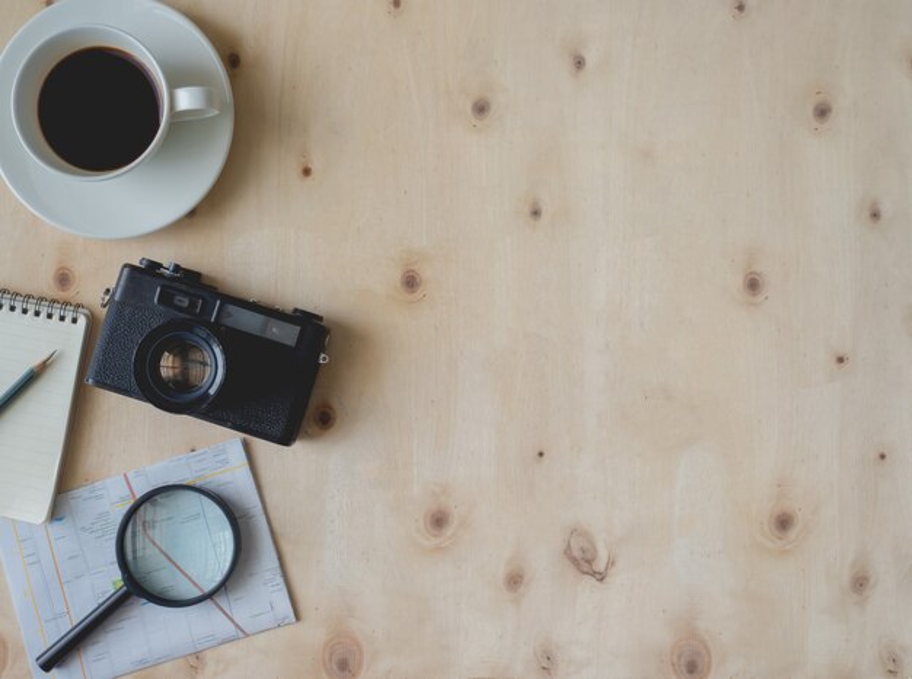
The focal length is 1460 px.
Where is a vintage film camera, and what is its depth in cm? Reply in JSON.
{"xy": [209, 353], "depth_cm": 88.2}
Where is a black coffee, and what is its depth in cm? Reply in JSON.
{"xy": [99, 110], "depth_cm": 87.6}
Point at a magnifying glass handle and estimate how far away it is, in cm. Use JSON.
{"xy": [82, 630], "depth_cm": 91.8}
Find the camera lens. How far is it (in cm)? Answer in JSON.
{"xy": [179, 366], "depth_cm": 90.4}
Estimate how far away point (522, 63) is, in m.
0.932
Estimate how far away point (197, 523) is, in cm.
92.5
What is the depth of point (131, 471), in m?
0.928
